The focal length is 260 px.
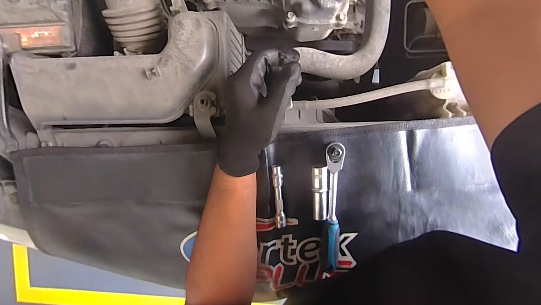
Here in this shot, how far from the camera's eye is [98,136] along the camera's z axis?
1.375 feet

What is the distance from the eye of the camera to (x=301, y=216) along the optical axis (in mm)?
390

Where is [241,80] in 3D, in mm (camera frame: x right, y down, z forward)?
(-33, -81, 289)

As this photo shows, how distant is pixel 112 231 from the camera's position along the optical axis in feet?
1.419

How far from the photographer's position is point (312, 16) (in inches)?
15.90

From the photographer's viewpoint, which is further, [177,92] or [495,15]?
[177,92]

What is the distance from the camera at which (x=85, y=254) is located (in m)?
0.442

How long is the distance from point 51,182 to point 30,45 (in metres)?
0.223

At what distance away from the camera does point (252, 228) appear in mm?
366

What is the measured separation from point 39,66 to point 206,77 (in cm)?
22.5

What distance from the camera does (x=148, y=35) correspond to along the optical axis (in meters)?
0.382

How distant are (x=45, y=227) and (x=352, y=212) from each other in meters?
0.493

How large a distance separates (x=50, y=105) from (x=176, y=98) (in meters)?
0.182

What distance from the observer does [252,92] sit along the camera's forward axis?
29.1cm

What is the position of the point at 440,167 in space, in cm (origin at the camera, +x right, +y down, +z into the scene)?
(22.5, 2.0, 34.2)

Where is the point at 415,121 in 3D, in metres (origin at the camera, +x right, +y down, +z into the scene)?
(0.194, -0.042, 0.344)

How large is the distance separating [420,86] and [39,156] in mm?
593

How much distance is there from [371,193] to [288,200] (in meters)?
0.120

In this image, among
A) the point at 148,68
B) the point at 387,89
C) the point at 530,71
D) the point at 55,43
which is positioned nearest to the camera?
the point at 530,71

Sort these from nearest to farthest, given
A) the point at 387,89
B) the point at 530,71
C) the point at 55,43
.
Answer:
the point at 530,71
the point at 387,89
the point at 55,43

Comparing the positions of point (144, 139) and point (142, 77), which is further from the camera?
point (144, 139)

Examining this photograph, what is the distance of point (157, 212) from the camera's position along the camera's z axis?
1.352ft
